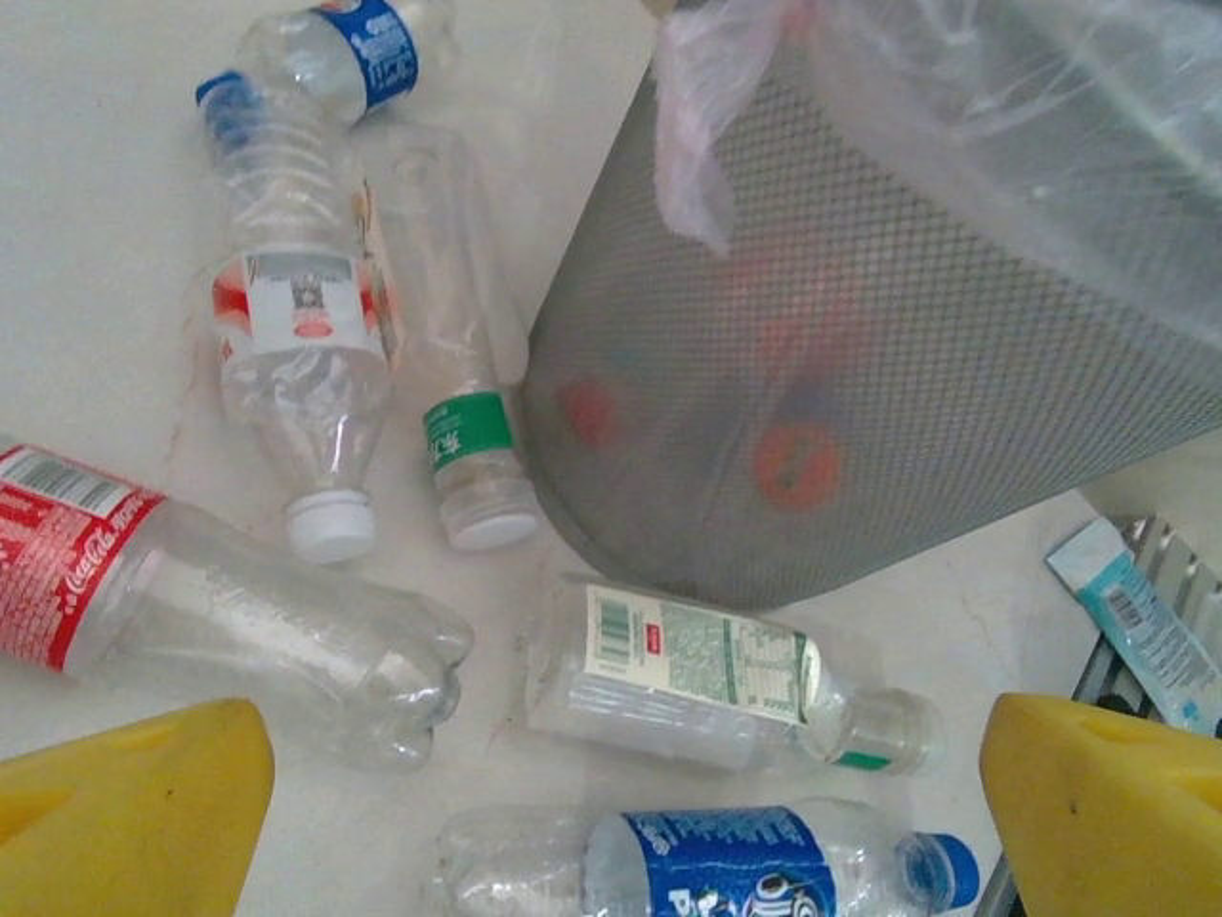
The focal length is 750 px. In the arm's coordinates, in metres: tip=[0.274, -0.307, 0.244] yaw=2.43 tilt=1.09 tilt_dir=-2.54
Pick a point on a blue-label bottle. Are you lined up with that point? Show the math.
Blue-label bottle: pixel (736, 866)
Where the gripper would land, going straight down: (352, 873)
Error right in the image ≈ 0.122 m
Error up in the image ≈ 0.002 m
Image right, in the arm's axes = (cos(yaw), sin(yaw)) = (cos(2.43), sin(2.43)) = (-0.757, 0.653)
Image up, in the arm's axes = (-sin(yaw), cos(yaw)) = (-0.653, -0.757)
Move = error right × image right + error up × image up = 0.122 × (-0.757, 0.653) + 0.002 × (-0.653, -0.757) = (-0.094, 0.078) m
Target = tip + move = (0.274, -0.307) + (-0.094, 0.078) = (0.180, -0.229) m
Distance to move = √((-0.094)² + 0.078²) = 0.122 m
Lined up (within 0.02 m)? 0.122 ≥ 0.02, so no
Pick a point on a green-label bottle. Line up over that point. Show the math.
Green-label bottle: pixel (455, 365)
Where the gripper would land, going straight down: (352, 873)
Error right in the image ≈ 0.001 m
Error up in the image ≈ 0.191 m
Image right, in the arm's axes = (cos(yaw), sin(yaw)) = (cos(2.43), sin(2.43)) = (-0.757, 0.653)
Image up, in the arm's axes = (-sin(yaw), cos(yaw)) = (-0.653, -0.757)
Move = error right × image right + error up × image up = 0.001 × (-0.757, 0.653) + 0.191 × (-0.653, -0.757) = (-0.125, -0.144) m
Target = tip + move = (0.274, -0.307) + (-0.125, -0.144) = (0.149, -0.451) m
Distance to move = √((-0.125)² + (-0.144)²) = 0.191 m
Lined up before moving (within 0.02 m)? 0.191 ≥ 0.02, so no
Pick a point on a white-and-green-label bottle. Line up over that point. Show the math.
White-and-green-label bottle: pixel (697, 669)
Where the gripper would land, going straight down: (352, 873)
Error right in the image ≈ 0.109 m
Error up in the image ≈ 0.071 m
Image right, in the arm's axes = (cos(yaw), sin(yaw)) = (cos(2.43), sin(2.43)) = (-0.757, 0.653)
Image up, in the arm's axes = (-sin(yaw), cos(yaw)) = (-0.653, -0.757)
Move = error right × image right + error up × image up = 0.109 × (-0.757, 0.653) + 0.071 × (-0.653, -0.757) = (-0.129, 0.017) m
Target = tip + move = (0.274, -0.307) + (-0.129, 0.017) = (0.145, -0.290) m
Distance to move = √((-0.129)² + 0.017²) = 0.130 m
Lined up before moving (within 0.02 m)? 0.130 ≥ 0.02, so no
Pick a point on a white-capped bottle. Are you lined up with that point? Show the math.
White-capped bottle: pixel (296, 373)
Where the gripper would land, going straight down: (352, 873)
Error right in the image ≈ -0.059 m
Error up in the image ≈ 0.160 m
Image right, in the arm's axes = (cos(yaw), sin(yaw)) = (cos(2.43), sin(2.43)) = (-0.757, 0.653)
Image up, in the arm's axes = (-sin(yaw), cos(yaw)) = (-0.653, -0.757)
Move = error right × image right + error up × image up = -0.059 × (-0.757, 0.653) + 0.160 × (-0.653, -0.757) = (-0.060, -0.160) m
Target = tip + move = (0.274, -0.307) + (-0.060, -0.160) = (0.214, -0.467) m
Distance to move = √((-0.060)² + (-0.160)²) = 0.171 m
Lined up (within 0.02 m)? 0.171 ≥ 0.02, so no
